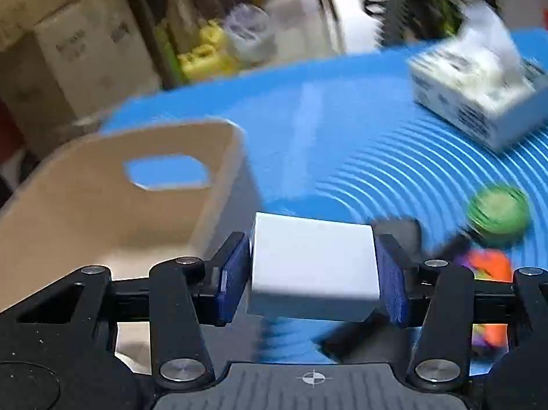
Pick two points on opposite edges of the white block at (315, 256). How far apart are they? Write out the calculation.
Physical size ~ 3.1 cm
Opposite edges: (312, 319), (318, 220)
Size in the image = sqrt((318 - 312)**2 + (319 - 220)**2) = 99 px
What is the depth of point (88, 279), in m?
0.083
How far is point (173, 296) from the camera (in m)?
0.080
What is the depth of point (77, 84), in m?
0.930
